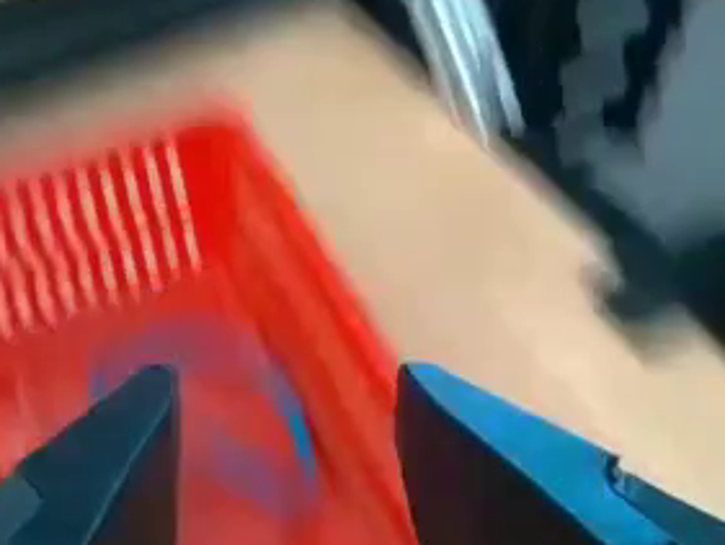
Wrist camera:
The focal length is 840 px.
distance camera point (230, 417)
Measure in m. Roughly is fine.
0.24 metres
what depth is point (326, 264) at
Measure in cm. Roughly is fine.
20 centimetres
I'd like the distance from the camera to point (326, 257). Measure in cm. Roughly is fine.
20 centimetres
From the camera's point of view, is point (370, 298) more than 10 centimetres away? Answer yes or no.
yes
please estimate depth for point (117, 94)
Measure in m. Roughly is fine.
0.33 metres
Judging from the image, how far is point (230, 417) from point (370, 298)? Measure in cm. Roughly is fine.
6 centimetres
